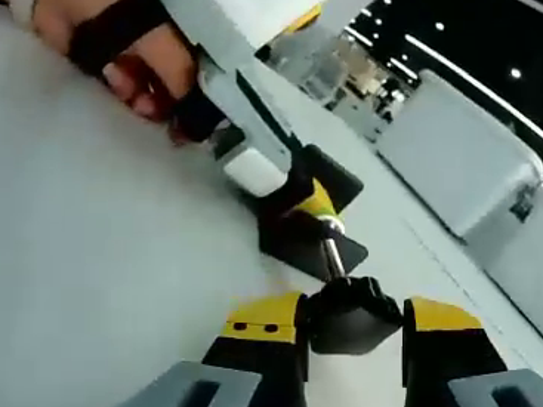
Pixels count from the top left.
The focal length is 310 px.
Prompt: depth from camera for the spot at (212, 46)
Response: about 12.1 centimeters

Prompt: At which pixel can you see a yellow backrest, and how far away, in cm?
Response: This image doesn't seem to have a yellow backrest in it.

